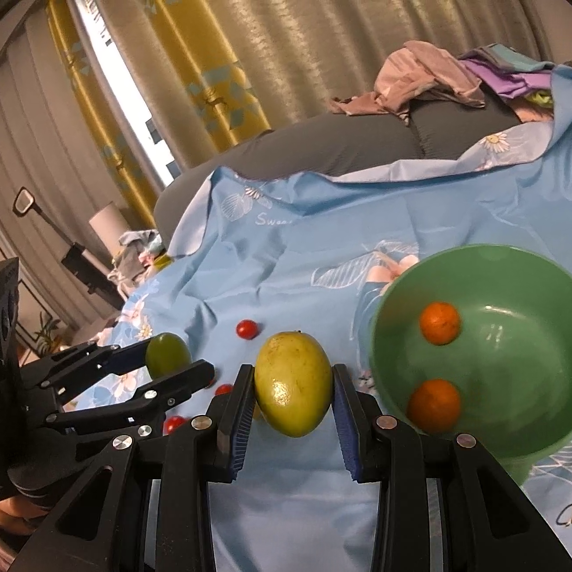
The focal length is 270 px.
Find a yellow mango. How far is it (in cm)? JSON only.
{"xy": [291, 389], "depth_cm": 10.2}
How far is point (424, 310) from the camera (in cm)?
24.8
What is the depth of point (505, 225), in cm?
32.0
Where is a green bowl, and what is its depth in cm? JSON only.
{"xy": [515, 260], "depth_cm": 19.5}
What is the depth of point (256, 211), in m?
0.627
